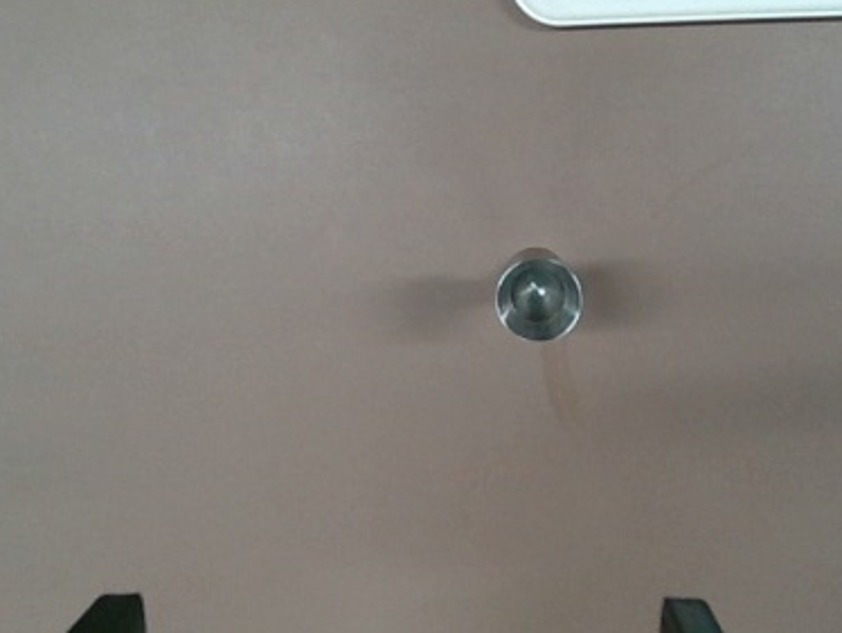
Operator: position of the small metal jigger wrt camera, x right, y down, z forward, units millimetres?
Robot: (53, -16, 584)
